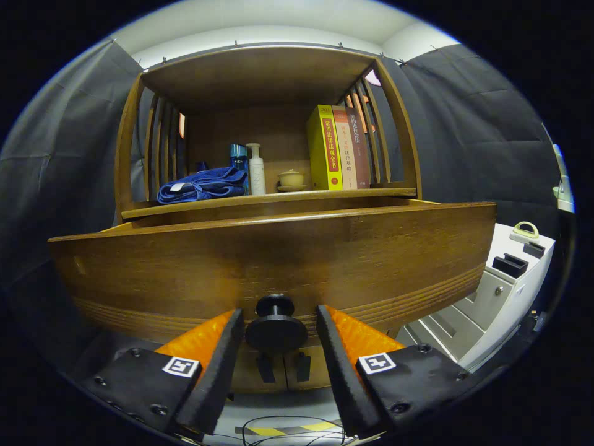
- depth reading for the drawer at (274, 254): 13.3 centimetres.
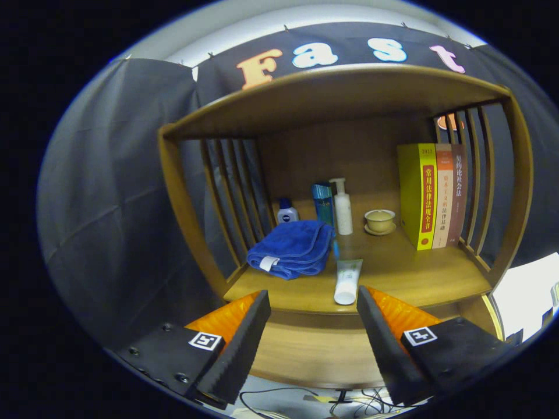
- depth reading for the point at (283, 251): 42.5 centimetres.
